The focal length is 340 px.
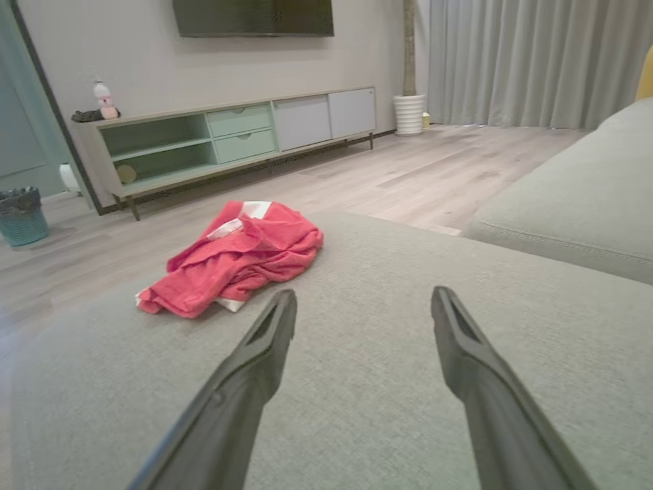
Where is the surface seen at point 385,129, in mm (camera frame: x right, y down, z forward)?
(621, -1203, 3568)

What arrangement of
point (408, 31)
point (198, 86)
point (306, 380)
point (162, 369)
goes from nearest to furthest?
point (306, 380)
point (162, 369)
point (198, 86)
point (408, 31)

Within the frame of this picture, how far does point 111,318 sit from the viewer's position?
0.378 metres

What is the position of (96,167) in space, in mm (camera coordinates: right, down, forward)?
(-1212, -405, 1908)

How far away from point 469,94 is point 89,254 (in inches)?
146.53

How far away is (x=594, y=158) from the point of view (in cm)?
69.3

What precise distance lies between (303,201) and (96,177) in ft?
3.767

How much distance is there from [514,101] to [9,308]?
4.020m

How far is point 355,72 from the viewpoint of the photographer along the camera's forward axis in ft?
10.313

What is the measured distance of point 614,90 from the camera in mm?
2694

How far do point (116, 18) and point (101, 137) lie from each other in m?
0.763

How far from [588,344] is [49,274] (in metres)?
1.781

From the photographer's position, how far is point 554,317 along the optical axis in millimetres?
250

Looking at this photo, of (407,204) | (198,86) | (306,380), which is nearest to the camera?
(306,380)

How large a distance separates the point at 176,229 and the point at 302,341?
162.1 cm

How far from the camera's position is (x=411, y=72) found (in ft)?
10.937

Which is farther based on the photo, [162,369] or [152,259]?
[152,259]

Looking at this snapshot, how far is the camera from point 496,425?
6.0 cm

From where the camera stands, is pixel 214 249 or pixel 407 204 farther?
pixel 407 204

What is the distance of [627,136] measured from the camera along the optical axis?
0.843m

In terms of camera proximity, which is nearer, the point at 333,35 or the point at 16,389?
the point at 16,389

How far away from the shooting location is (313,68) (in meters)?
2.856

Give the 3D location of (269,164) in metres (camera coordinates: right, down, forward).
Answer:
(-0.456, -0.644, 2.820)
